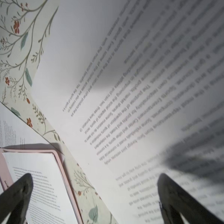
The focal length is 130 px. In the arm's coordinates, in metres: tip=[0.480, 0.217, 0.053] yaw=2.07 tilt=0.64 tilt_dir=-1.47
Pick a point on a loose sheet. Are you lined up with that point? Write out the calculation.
Loose sheet: at (155, 87)
Going straight down, the gripper lands at: (117, 154)
Offset right in the picture ≈ 0.030 m
Offset up in the picture ≈ 0.063 m
Picture right, in the arm's axes = (cos(yaw), sin(yaw)) = (cos(2.07), sin(2.07)) = (-0.479, 0.878)
Picture up, in the arm's axes = (-sin(yaw), cos(yaw)) = (-0.878, -0.479)
Move = offset right × picture right + offset up × picture up = 0.030 × (-0.479, 0.878) + 0.063 × (-0.878, -0.479) = (-0.070, -0.004) m
Goal = tip + move = (0.480, 0.217) + (-0.070, -0.004) = (0.410, 0.213) m
Distance to move = √((-0.070)² + (-0.004)²) = 0.070 m
Lined up (within 0.02 m)? 0.070 ≥ 0.02, so no
